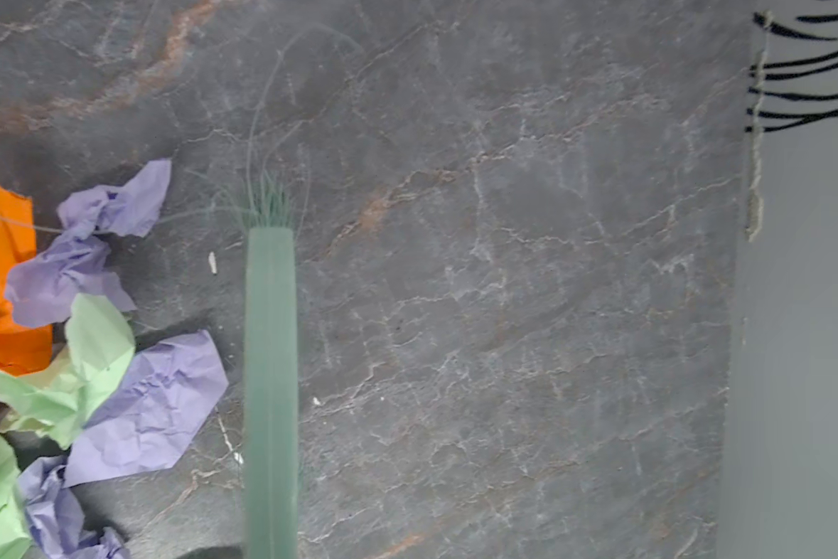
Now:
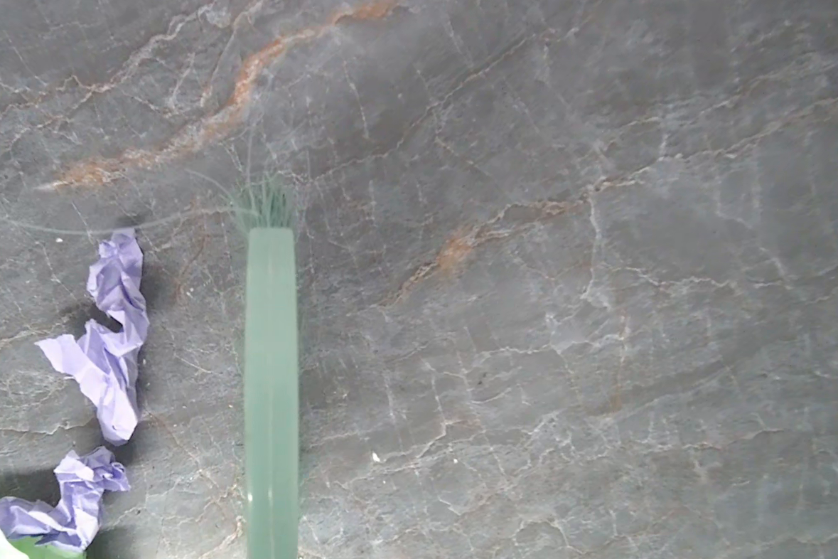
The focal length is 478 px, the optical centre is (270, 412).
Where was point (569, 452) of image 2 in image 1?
[467, 383]
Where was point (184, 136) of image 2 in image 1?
[117, 87]
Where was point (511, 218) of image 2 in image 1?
[416, 183]
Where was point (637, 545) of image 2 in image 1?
[518, 455]
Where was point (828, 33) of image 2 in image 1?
[622, 50]
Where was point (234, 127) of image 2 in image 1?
[169, 83]
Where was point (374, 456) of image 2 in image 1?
[315, 400]
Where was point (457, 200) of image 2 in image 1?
[373, 166]
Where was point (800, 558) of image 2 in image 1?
[621, 451]
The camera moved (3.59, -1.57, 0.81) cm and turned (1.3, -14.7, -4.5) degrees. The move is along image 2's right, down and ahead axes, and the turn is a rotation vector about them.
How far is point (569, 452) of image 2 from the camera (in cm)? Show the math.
In image 1: (467, 383)
Lens distortion: small
Corrected for the turn = (467, 383) rotated by (-1.3, 14.7, 4.5) degrees = (633, 414)
Parallax in x = 633 - 569 = 64 px
Pixels from centre = 633 - 270 = 363 px
Depth = (focal length * move right - pixels from centre * move ahead) / parallax = (478 * 3.59 - 363 * 0.81) / 64 = (1716.02 - 294.03) / 64 = 1421.99 / 64 = 22.2 cm
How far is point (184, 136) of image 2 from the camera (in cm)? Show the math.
In image 1: (117, 87)
Lens distortion: small, but non-square pixels can throw off triangulation
Depth by eye: about 20.7 cm
